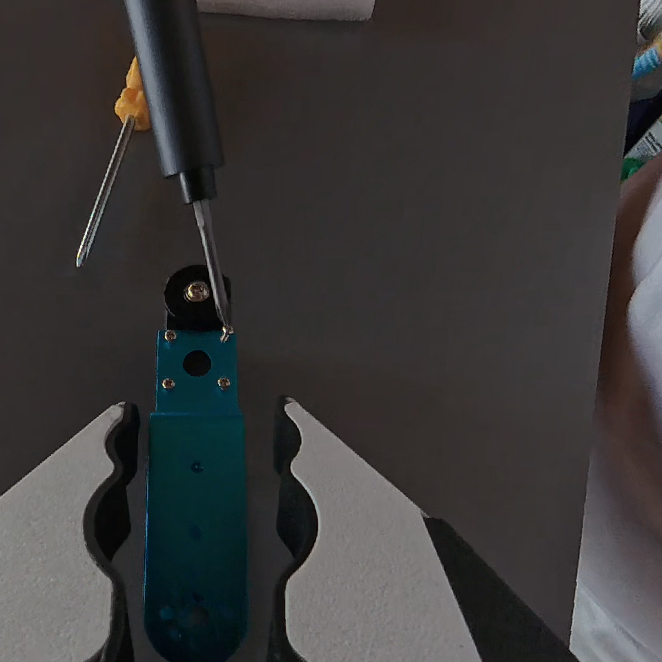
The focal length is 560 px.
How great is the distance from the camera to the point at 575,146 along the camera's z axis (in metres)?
0.294

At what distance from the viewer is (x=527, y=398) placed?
22.8cm

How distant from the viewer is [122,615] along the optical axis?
2.64 inches

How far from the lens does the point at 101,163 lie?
0.796 ft

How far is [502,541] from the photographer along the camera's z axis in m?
0.198

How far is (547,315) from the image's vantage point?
24.8cm

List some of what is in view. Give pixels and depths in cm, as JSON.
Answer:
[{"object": "small screw", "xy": [226, 331], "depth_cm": 16.1}, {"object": "blue metal bracket", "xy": [195, 511], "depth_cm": 13.0}, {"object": "orange-handled screwdriver", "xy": [113, 166], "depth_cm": 23.5}]
